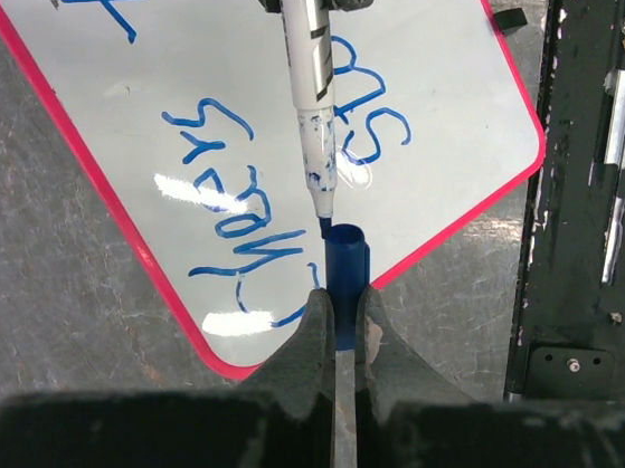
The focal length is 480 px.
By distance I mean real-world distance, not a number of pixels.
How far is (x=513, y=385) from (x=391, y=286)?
14.3 cm

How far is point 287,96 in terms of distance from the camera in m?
0.255

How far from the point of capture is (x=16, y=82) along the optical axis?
43.0 centimetres

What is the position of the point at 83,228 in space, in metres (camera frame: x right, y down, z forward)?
(-0.205, -0.005, 0.453)

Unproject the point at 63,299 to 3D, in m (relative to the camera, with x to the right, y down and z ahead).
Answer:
(-0.234, 0.063, 0.476)

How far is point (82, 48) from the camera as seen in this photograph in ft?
0.710

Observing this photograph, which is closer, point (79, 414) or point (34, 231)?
point (79, 414)

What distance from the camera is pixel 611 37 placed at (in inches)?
13.26

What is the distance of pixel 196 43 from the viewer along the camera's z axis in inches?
9.34

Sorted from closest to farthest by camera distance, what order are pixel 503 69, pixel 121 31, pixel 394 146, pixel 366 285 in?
pixel 366 285 < pixel 121 31 < pixel 394 146 < pixel 503 69

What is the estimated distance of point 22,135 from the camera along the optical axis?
44.1cm

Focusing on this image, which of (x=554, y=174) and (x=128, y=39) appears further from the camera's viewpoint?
(x=554, y=174)

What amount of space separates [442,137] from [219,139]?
140 mm

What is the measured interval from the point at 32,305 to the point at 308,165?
458 mm

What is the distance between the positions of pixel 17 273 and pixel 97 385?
0.433 ft

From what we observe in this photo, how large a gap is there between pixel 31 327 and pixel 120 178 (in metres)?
0.349

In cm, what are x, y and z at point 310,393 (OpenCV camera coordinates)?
(0.0, 2.5, 7.5)

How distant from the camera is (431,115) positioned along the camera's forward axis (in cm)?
29.5

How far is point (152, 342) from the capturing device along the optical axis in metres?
0.470

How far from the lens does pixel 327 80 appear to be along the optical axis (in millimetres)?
109

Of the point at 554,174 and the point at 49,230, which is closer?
the point at 554,174

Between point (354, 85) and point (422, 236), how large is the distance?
96 mm

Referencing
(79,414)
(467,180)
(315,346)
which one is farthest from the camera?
(467,180)
